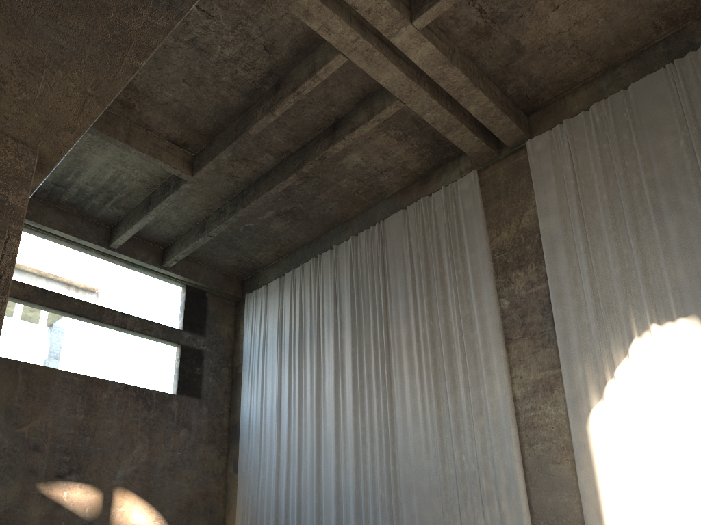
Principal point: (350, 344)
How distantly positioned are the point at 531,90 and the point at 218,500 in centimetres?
1170

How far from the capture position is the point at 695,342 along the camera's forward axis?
27.4 feet

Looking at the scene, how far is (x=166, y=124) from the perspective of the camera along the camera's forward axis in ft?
38.0

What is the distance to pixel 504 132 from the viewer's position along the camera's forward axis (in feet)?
36.9

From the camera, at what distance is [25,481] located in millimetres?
12169

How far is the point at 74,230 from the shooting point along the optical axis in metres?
14.1

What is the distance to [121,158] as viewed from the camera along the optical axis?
12483 mm

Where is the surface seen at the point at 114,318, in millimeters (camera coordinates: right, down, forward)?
(-5721, -620, 14594)

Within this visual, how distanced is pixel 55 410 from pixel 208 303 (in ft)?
16.9

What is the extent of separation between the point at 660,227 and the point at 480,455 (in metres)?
4.56

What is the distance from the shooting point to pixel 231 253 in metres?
16.1

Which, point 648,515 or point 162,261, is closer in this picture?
point 648,515

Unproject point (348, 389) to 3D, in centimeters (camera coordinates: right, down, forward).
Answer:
(-5, 99, 1301)

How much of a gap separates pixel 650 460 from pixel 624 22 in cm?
696

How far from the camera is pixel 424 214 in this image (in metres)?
12.7

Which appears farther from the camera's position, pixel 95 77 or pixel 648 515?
pixel 648 515

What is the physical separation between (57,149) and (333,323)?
992cm

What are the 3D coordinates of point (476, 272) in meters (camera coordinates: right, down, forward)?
(2.38, -1.35, 11.34)

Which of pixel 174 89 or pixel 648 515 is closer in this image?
pixel 648 515

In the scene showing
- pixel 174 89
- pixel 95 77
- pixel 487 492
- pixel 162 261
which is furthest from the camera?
pixel 162 261

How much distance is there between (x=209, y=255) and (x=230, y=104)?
566 centimetres

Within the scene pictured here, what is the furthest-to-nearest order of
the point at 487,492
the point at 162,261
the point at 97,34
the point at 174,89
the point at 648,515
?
1. the point at 162,261
2. the point at 174,89
3. the point at 487,492
4. the point at 648,515
5. the point at 97,34

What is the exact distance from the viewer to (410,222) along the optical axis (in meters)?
12.9
